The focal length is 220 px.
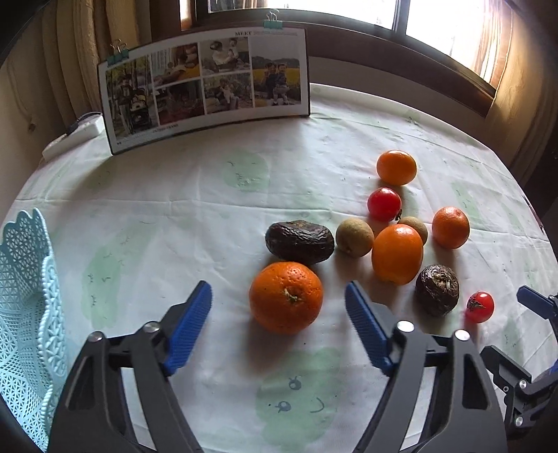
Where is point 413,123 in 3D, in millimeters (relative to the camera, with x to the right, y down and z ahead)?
(268, -206, 320)

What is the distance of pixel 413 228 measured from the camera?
12.5 centimetres

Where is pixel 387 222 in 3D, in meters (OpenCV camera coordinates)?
(0.095, -0.006, 0.167)

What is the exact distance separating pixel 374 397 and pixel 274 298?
0.089m

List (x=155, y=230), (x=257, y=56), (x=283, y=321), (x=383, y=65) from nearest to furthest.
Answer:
(x=283, y=321), (x=155, y=230), (x=257, y=56), (x=383, y=65)

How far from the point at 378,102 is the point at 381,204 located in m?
0.297

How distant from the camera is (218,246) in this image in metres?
0.147

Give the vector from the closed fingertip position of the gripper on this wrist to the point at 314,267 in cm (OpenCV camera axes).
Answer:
(2.5, -0.9, 1.0)

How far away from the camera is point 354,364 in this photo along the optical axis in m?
0.101

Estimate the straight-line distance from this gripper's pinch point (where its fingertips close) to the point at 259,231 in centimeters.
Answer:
4.4

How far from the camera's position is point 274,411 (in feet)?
0.277

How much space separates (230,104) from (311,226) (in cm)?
21.6

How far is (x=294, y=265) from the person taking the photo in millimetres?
108

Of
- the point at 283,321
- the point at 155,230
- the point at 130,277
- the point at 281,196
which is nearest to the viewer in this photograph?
the point at 283,321

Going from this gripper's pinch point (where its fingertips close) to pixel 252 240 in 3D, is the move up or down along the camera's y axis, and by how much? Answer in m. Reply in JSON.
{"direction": "up", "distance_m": 0.026}

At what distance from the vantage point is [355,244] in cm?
13.3

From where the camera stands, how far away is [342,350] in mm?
107

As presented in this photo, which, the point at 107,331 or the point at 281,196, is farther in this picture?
the point at 281,196

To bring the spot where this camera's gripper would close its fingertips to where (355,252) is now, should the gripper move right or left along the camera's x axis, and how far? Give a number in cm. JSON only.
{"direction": "right", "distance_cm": 5.2}

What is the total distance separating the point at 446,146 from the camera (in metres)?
0.284

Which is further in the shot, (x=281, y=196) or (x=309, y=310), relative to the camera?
(x=281, y=196)

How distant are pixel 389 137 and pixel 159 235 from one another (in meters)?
0.312

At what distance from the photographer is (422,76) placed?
45.4 cm

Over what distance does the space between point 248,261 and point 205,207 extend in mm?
62

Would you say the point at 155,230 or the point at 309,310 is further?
the point at 155,230

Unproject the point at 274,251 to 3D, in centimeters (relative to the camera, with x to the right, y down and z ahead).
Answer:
(-0.1, 1.3, 12.2)

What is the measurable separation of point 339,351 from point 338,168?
0.170 m
